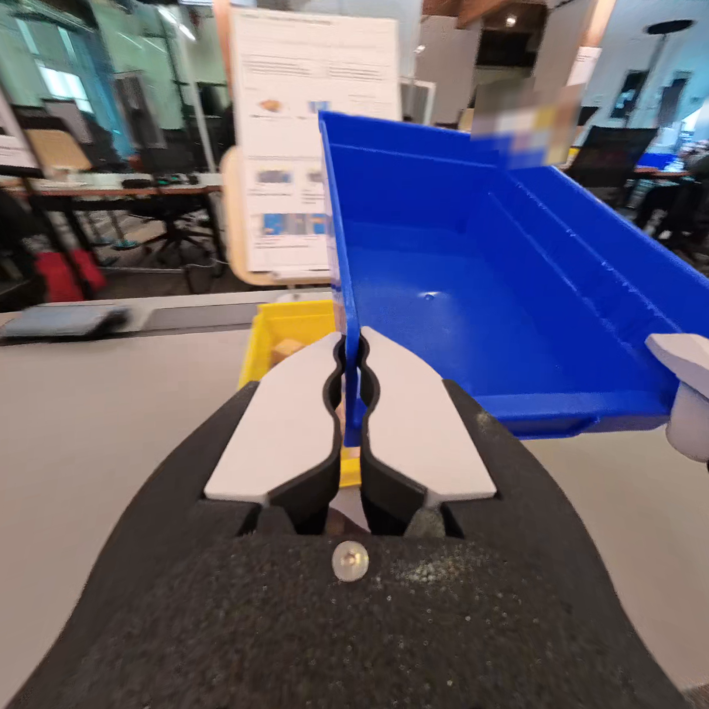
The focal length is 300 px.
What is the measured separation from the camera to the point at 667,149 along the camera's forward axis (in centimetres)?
288.2

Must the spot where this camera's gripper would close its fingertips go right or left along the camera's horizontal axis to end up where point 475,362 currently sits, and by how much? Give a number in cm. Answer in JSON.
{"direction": "right", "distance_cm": 9.8}

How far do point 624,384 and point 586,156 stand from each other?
2869mm

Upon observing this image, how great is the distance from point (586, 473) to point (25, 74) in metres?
7.402

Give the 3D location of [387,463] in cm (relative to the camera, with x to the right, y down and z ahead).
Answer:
(0.8, 2.5, 6.9)

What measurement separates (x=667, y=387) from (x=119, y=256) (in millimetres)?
3741

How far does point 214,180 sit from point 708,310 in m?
2.694

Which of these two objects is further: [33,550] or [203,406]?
[203,406]

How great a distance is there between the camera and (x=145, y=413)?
438 mm

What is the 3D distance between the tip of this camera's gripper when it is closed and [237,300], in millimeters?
655

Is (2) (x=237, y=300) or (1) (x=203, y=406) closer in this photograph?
(1) (x=203, y=406)

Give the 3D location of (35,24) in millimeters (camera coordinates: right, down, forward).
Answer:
(-4438, -4582, 4135)

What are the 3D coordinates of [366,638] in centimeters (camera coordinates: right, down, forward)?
(0.2, 3.9, 4.1)

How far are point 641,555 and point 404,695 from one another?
1.375 feet

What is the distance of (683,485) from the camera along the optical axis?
1.185 feet

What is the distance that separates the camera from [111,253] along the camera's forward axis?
2.919 metres

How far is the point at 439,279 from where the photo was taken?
0.304 m

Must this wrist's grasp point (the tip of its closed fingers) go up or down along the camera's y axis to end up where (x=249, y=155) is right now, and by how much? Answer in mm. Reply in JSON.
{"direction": "up", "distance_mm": 329}

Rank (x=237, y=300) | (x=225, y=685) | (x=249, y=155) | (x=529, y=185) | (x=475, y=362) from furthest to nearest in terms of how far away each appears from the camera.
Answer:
(x=237, y=300)
(x=249, y=155)
(x=529, y=185)
(x=475, y=362)
(x=225, y=685)

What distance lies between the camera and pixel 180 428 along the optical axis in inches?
16.43

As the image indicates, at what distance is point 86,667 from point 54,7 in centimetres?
772.0

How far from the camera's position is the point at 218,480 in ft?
0.215

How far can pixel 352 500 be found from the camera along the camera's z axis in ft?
1.118

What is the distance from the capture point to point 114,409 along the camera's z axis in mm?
443

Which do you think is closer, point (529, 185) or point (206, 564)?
point (206, 564)

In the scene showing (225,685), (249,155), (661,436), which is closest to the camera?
(225,685)

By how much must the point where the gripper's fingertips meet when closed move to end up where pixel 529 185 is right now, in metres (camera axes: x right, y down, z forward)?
(0.172, -0.155, 0.147)
